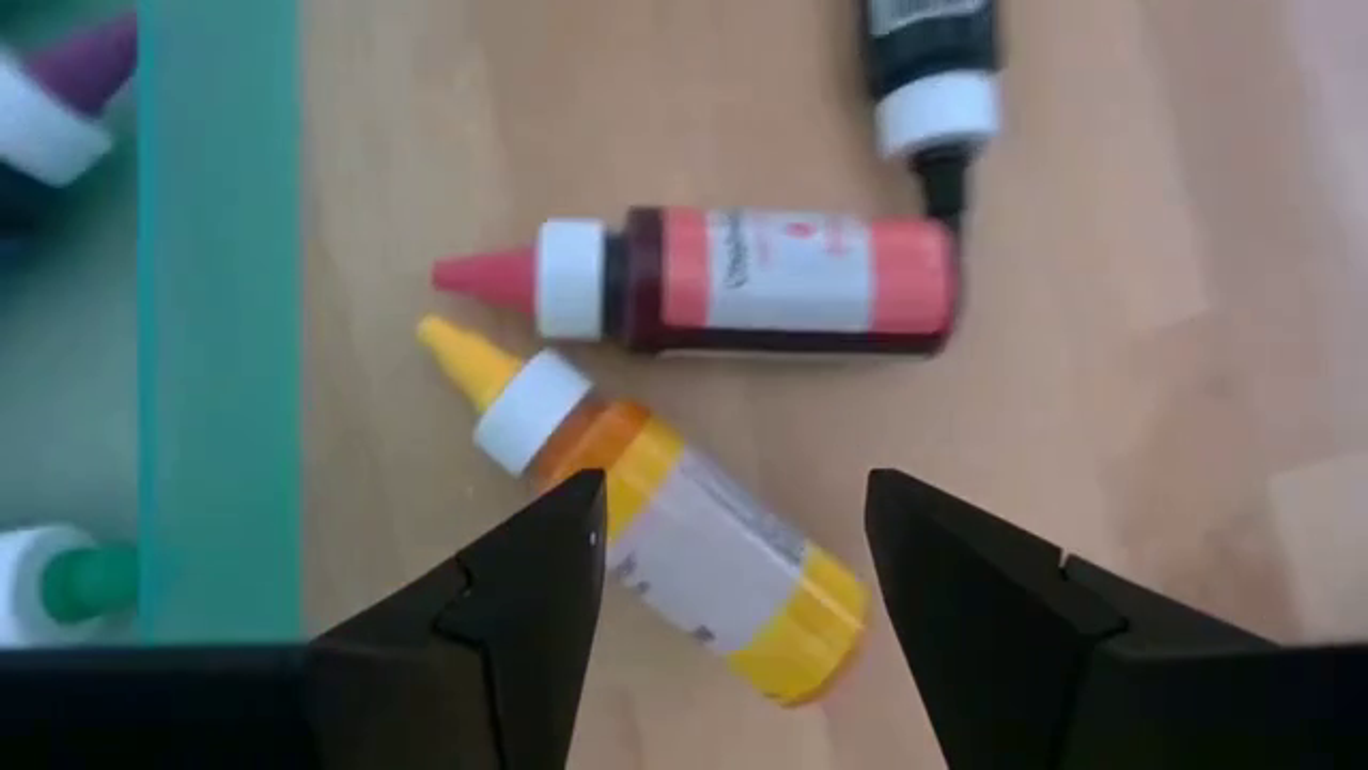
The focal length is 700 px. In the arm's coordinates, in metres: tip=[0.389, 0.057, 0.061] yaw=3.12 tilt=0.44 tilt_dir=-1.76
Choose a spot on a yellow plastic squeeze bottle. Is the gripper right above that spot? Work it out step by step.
Yellow plastic squeeze bottle: at (655, 533)
Where the gripper would land: (716, 479)
Offset right in the picture ≈ -0.013 m
Offset up in the picture ≈ -0.011 m
Picture right, in the arm's axes = (cos(yaw), sin(yaw)) = (cos(3.12), sin(3.12)) = (-1.000, 0.022)
Picture up, in the arm's axes = (-sin(yaw), cos(yaw)) = (-0.022, -1.000)
Move = offset right × picture right + offset up × picture up = -0.013 × (-1.000, 0.022) + (-0.011) × (-0.022, -1.000) = (0.013, 0.011) m
Target = tip + move = (0.389, 0.057) + (0.013, 0.011) = (0.402, 0.068) m
Distance to move = √(0.013² + 0.011²) = 0.017 m
Lined up (within 0.02 m)? 0.017 < 0.02, so yes
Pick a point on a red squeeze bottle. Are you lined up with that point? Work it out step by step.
Red squeeze bottle: at (751, 279)
Where the gripper would land: (716, 479)
Offset right in the picture ≈ 0.008 m
Offset up in the picture ≈ 0.043 m
Picture right, in the arm's axes = (cos(yaw), sin(yaw)) = (cos(3.12), sin(3.12)) = (-1.000, 0.022)
Picture up, in the arm's axes = (-sin(yaw), cos(yaw)) = (-0.022, -1.000)
Move = offset right × picture right + offset up × picture up = 0.008 × (-1.000, 0.022) + 0.043 × (-0.022, -1.000) = (-0.009, -0.043) m
Target = tip + move = (0.389, 0.057) + (-0.009, -0.043) = (0.380, 0.014) m
Distance to move = √((-0.009)² + (-0.043)²) = 0.044 m
Lined up (within 0.02 m)? 0.044 ≥ 0.02, so no
